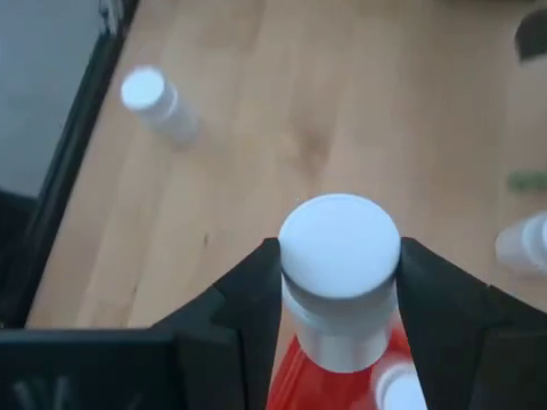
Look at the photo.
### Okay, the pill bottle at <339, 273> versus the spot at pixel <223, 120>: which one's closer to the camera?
the pill bottle at <339, 273>

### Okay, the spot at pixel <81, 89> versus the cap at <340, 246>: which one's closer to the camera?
the cap at <340, 246>

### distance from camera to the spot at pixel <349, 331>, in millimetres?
about 108 mm

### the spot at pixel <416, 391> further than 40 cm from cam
no

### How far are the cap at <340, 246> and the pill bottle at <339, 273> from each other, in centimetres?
about 0.8 cm

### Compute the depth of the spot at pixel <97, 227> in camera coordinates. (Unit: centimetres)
about 34.9 cm

